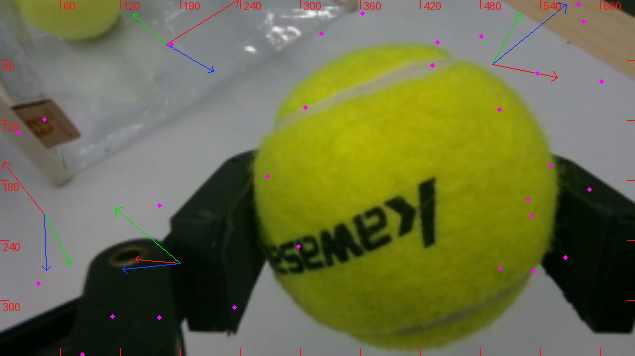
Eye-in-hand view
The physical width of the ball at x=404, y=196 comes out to 5.6 centimeters.
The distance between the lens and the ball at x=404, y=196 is 6.3 centimeters.
